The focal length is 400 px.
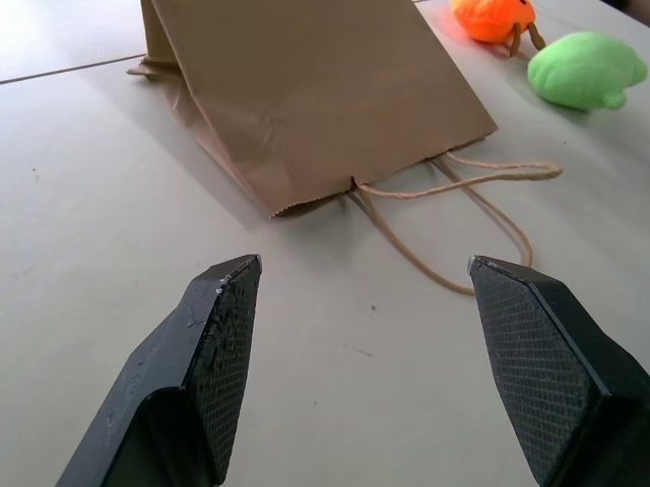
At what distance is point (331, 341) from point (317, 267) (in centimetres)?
4.0

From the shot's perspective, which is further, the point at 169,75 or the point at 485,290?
the point at 169,75

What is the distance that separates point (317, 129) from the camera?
9.32 inches

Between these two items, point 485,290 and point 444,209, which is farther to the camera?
point 444,209

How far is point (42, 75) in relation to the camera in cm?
25.2

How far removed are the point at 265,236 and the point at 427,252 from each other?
90 millimetres

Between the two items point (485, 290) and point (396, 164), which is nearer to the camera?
point (485, 290)

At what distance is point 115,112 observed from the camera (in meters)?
0.246

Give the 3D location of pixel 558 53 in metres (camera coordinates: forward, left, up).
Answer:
(0.353, -0.208, 0.169)

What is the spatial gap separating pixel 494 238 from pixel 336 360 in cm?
13.1

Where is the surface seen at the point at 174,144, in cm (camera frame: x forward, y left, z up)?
(23.9, 9.0, 5.9)

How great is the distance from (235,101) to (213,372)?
186mm

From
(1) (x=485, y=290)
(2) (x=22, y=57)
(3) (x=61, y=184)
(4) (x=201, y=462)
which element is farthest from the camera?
(2) (x=22, y=57)

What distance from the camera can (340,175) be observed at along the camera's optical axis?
232mm

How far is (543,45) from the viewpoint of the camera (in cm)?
40.2

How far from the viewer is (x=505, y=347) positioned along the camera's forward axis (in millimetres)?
84

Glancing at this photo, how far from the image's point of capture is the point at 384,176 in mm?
247

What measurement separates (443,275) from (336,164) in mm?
87

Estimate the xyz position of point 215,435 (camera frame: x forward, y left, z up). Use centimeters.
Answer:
(6.7, 1.8, -3.3)

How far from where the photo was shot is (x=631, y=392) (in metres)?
0.056

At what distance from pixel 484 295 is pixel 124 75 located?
0.276m

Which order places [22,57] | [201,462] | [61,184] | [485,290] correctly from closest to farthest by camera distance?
[201,462]
[485,290]
[61,184]
[22,57]

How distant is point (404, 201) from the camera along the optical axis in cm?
24.7
